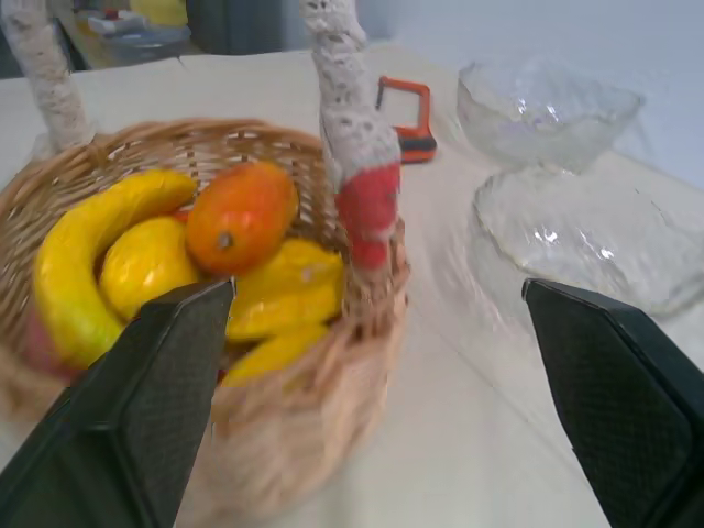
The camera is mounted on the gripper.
How far back from the lens is pixel (x=219, y=321)? Reply in plain English.

Roughly 9.4 centimetres.

distance from camera to pixel (x=618, y=270)? Reply in plain English.

33.3 centimetres, roughly.

Would you say pixel (x=281, y=142) lies more than 11 centimetres from where the camera is? True or false?

True

